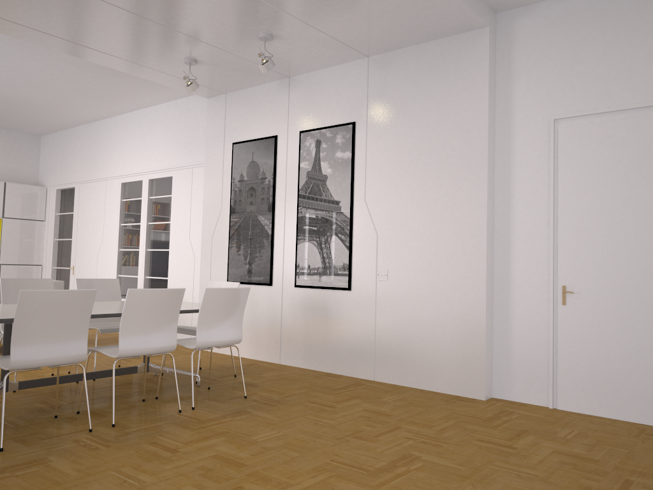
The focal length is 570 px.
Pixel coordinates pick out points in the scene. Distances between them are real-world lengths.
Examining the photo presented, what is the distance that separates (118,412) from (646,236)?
4.19 metres

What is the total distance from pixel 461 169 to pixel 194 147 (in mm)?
4192

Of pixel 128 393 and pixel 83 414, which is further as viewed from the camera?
pixel 128 393

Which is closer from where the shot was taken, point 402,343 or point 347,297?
point 402,343

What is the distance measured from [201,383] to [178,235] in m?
3.26

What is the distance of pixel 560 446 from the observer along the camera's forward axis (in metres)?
3.64

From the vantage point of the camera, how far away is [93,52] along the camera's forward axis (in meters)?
6.03

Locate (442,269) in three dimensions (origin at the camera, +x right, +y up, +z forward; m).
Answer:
(1.08, -0.34, 5.23)

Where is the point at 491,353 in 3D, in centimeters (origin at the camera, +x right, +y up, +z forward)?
(146, -107, 502)

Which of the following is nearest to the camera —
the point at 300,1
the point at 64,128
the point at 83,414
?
the point at 83,414

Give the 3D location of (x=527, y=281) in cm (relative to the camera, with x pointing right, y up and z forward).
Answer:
(174, -42, 490)

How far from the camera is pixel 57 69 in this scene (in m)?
7.11

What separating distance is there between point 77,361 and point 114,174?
6111 millimetres

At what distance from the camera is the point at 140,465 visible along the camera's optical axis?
309cm

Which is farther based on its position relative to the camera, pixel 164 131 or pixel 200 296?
pixel 164 131

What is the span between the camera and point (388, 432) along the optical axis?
3844mm

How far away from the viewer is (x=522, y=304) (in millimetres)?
4911

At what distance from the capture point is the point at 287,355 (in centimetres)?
637

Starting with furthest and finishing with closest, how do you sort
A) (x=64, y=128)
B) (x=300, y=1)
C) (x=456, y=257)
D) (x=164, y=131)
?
(x=64, y=128)
(x=164, y=131)
(x=456, y=257)
(x=300, y=1)

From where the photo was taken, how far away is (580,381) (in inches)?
179

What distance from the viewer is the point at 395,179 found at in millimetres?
5621

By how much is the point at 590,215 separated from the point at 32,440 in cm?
434

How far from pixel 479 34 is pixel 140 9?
3.04m
